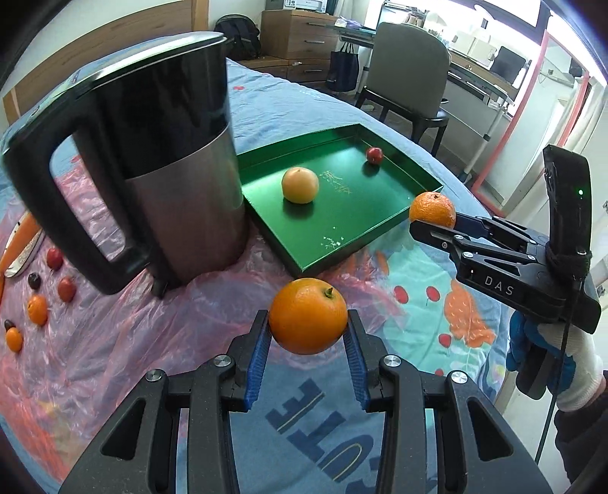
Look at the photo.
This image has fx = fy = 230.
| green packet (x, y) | Not in the image |
